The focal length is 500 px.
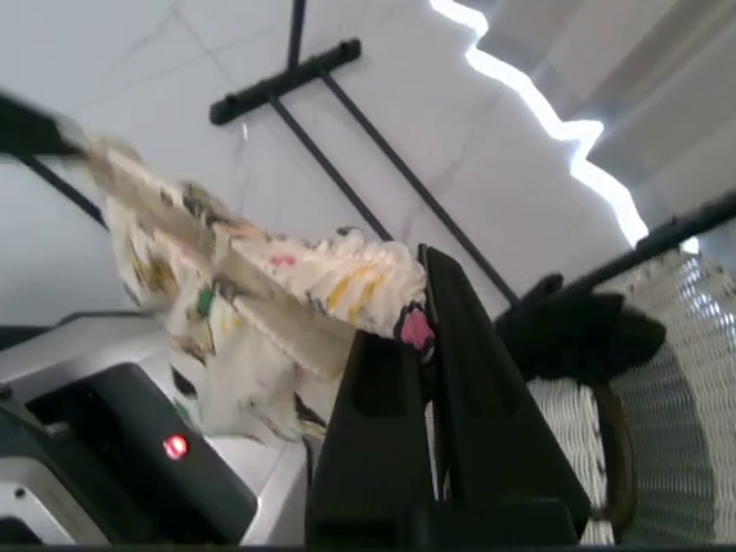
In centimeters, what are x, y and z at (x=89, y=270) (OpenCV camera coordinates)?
(-50.4, -1.0, 90.2)

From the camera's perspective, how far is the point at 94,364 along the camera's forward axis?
2.044ft

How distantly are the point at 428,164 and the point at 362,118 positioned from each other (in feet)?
0.610

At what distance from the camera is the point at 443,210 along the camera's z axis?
3.704 ft

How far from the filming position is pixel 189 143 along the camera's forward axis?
104.5cm

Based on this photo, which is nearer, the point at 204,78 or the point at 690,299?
the point at 690,299

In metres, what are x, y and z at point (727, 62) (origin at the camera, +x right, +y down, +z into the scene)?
(0.654, -0.389, 0.894)

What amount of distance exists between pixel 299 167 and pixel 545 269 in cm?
59.9

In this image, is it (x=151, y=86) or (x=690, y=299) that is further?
(x=151, y=86)

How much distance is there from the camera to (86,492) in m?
0.407

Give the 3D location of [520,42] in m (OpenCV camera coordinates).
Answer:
(0.374, -0.575, 1.219)

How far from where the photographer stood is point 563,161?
125.6 centimetres

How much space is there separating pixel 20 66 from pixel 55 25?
12.7 cm

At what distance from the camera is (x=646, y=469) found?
0.801 meters

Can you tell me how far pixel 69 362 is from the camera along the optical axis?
24.24 inches

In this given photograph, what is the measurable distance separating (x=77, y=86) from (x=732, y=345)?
4.107 feet

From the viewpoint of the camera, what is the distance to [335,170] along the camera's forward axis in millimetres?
1101

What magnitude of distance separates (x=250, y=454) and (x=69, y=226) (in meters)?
0.582

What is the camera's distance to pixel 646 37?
988mm

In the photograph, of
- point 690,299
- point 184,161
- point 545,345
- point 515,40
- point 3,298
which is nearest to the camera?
point 545,345

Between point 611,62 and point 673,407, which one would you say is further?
point 611,62

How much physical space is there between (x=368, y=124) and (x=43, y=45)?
70.1cm

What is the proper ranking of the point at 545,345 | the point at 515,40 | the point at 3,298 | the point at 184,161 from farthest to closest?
the point at 515,40 → the point at 184,161 → the point at 3,298 → the point at 545,345
